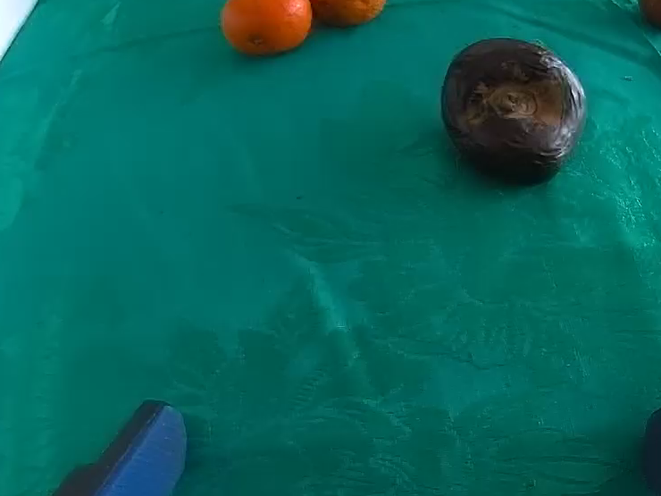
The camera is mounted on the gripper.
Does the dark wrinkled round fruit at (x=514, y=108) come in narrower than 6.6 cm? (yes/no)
Yes

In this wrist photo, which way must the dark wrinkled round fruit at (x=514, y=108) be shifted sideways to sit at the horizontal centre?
Left

